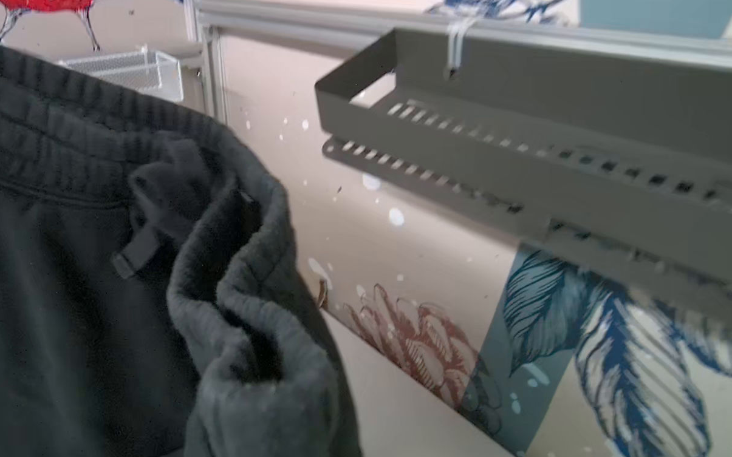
Question: What depth does the camera see the point at <19, 0> at?
Answer: 47.4 centimeters

Question: What's the depth to the point at <689, 298>?
Answer: 24.6 centimeters

Question: How far are the point at <655, 139> and the point at <636, 54> from each other?
Answer: 5.7 centimeters

Question: Is the point at <34, 295> less than 26 centimeters away from where the picture was taken? True or false?
Answer: True

Question: How far back from the lens is the point at <77, 0>?
Answer: 52.5 centimeters

Question: please estimate depth for the point at <636, 54>
Answer: 32.0 centimeters

